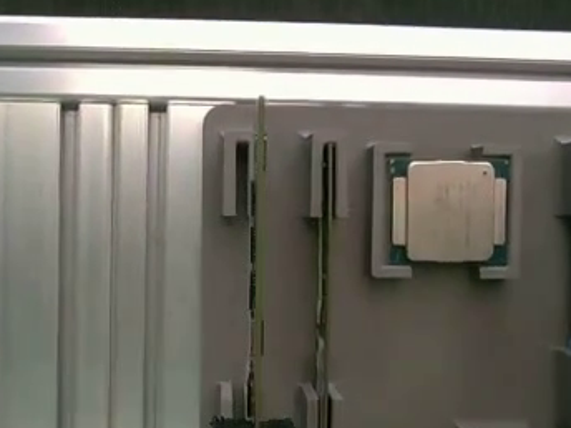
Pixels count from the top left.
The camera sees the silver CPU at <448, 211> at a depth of 0.29 m.
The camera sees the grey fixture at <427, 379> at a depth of 0.30 m.
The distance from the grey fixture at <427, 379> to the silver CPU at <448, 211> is 0.08 m.
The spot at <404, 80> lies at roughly 0.31 m from the camera.
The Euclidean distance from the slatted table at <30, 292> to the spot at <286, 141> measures 0.13 m.
